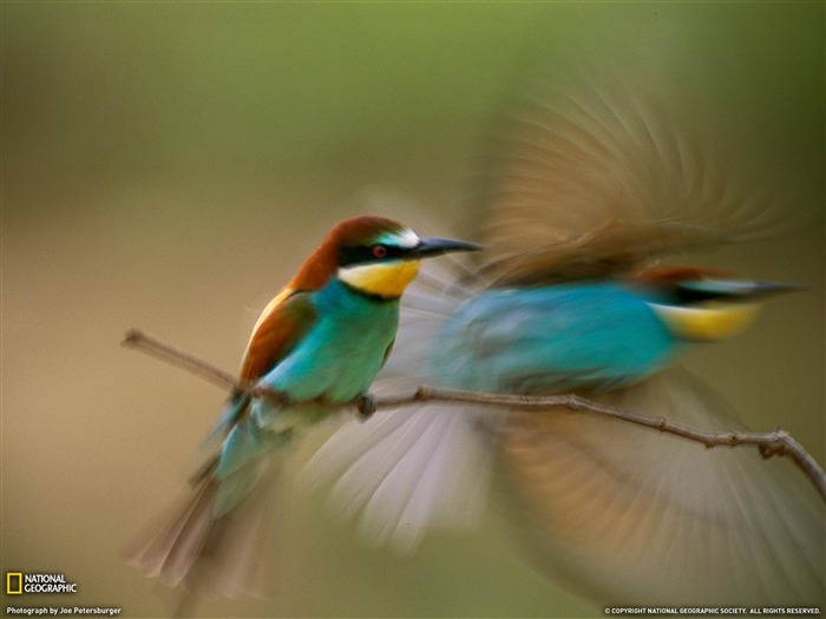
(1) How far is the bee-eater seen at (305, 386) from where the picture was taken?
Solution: 82.4 centimeters.
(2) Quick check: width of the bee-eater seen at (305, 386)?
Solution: 5.7 centimeters.
